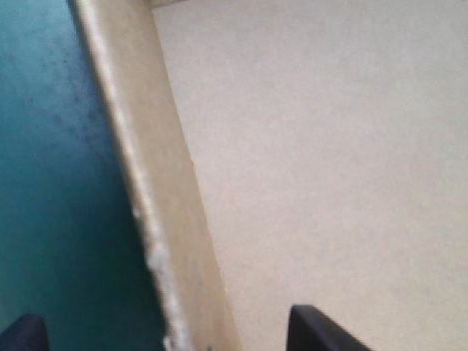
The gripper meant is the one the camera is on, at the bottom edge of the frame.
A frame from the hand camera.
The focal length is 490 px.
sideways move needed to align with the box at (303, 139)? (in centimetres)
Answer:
5.4 cm to the right, more or less.
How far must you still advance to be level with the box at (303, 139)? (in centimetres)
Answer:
8.9 cm along the approach axis.
